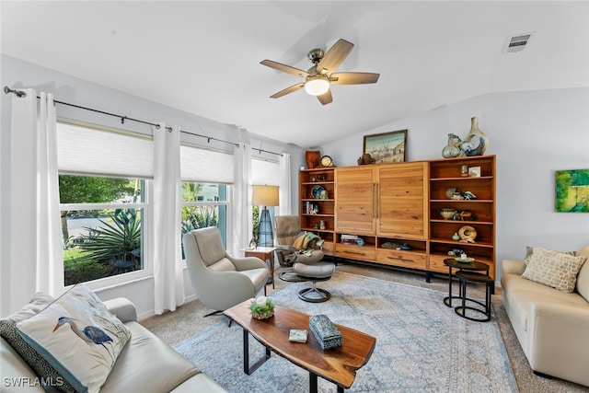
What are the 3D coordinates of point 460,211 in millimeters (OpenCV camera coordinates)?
(2606, 231, 3904)

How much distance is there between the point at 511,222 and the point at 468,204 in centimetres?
56

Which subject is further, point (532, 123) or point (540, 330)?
point (532, 123)

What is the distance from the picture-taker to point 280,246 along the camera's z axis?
3.99 metres

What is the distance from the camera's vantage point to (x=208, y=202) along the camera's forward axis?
355cm

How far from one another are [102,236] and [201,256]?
1020 mm

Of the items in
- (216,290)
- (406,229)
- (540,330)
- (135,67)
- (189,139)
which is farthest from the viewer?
(406,229)

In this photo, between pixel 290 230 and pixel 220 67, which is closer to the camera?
pixel 220 67

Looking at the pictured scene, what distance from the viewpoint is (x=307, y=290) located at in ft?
11.2

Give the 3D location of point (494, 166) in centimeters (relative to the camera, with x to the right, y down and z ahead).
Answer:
(272, -41, 338)

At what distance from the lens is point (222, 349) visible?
84.5 inches

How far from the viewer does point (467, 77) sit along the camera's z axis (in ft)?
10.3

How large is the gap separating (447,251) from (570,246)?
1.39m

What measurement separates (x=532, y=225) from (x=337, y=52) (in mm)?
3715

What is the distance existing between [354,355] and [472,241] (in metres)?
3.19

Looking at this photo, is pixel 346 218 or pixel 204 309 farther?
pixel 346 218

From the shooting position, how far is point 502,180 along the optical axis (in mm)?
3629

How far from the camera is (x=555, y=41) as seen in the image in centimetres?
234

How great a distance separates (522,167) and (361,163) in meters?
2.26

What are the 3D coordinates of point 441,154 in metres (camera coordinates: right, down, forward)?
(2.42, -0.70, 4.10)

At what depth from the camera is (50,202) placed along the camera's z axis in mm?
2043

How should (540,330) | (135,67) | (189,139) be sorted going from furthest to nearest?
(189,139)
(135,67)
(540,330)

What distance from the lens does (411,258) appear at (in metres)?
3.97
